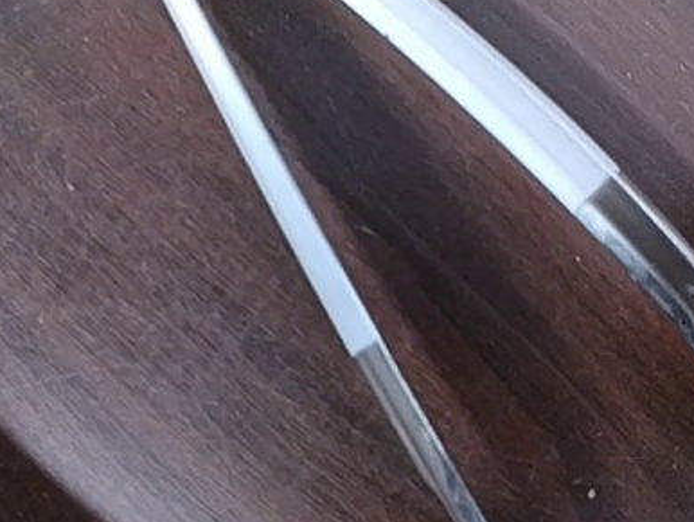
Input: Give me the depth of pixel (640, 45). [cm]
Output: roughly 12 cm
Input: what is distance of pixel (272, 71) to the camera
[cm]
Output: roughly 12 cm
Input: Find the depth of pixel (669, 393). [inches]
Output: roughly 4 in
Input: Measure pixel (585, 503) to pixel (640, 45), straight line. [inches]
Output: roughly 4 in
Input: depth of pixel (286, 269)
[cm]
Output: roughly 12 cm
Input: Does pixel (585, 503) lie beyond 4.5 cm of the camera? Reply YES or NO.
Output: YES
